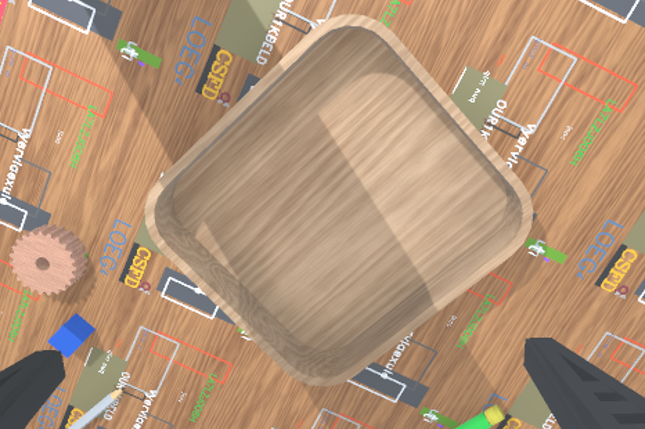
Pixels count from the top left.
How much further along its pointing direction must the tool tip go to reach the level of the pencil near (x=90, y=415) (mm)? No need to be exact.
289 mm

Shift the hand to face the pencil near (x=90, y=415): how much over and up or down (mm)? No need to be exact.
197 mm left, 245 mm down

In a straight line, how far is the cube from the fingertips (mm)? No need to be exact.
377 mm

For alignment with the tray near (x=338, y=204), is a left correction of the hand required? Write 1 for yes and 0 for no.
0

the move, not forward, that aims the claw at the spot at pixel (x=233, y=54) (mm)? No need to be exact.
63 mm left, 51 mm up

